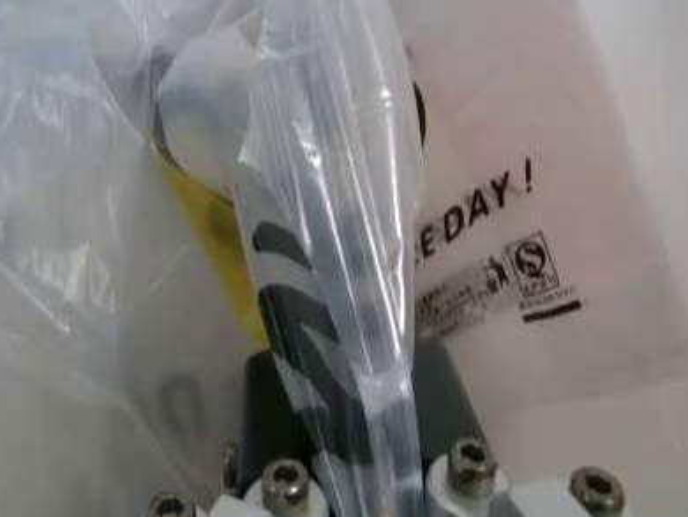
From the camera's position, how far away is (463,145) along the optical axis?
344mm

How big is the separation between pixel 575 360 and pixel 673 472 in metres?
0.115

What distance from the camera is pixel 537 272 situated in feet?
1.194

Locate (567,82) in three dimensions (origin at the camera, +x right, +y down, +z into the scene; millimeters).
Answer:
(111, -66, 314)

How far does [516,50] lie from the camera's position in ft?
1.032

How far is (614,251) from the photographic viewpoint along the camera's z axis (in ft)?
1.115

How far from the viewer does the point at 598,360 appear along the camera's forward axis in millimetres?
366

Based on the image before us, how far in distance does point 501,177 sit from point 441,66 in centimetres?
6.0

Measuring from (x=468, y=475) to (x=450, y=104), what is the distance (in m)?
0.262

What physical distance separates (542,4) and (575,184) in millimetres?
76

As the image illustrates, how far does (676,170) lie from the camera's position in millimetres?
364

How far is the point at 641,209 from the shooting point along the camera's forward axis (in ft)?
1.068

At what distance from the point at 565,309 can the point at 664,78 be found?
0.355 ft

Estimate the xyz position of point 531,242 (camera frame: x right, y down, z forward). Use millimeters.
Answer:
(110, -6, 358)

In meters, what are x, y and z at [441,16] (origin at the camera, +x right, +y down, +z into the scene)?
(0.049, -0.094, 0.318)

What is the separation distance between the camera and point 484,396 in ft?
1.366

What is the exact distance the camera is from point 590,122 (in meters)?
0.319

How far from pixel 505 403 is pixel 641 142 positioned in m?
0.149
